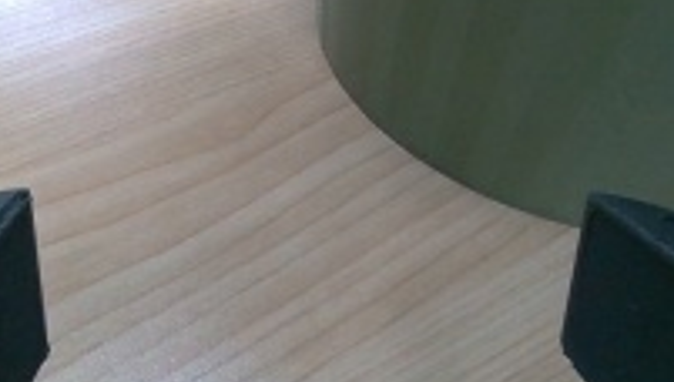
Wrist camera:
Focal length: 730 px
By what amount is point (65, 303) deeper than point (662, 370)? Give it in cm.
6.6 centimeters

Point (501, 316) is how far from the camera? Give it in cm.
16.9 centimeters

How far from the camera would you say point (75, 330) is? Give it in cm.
15.2 centimeters

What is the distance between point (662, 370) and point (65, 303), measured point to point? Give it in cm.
11.9 centimeters

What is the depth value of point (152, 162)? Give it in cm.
18.6 centimeters

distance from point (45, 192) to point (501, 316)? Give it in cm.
11.4 centimeters

